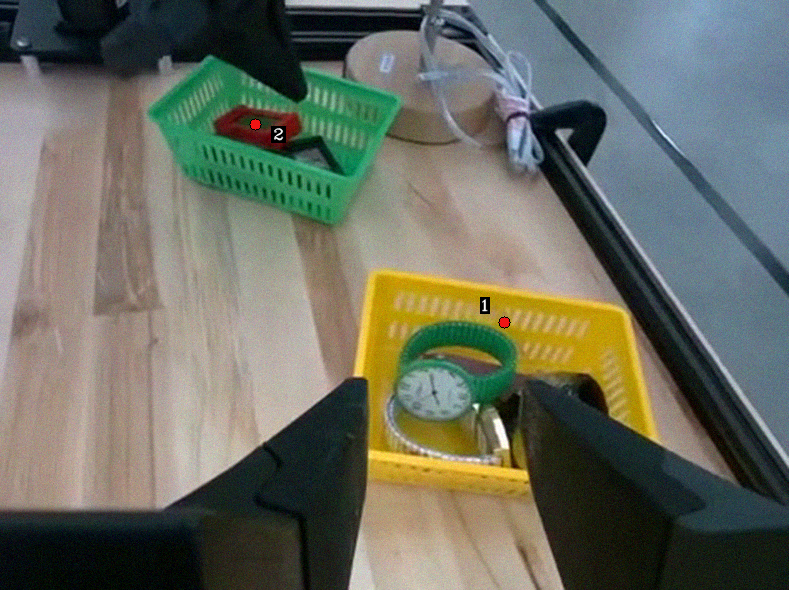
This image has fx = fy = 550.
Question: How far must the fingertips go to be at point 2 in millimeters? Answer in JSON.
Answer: {"estimate_mm": 374}

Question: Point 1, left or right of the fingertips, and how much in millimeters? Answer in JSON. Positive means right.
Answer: {"right_mm": 55}

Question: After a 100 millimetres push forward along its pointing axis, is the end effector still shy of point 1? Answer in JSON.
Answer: {"estimate": true}

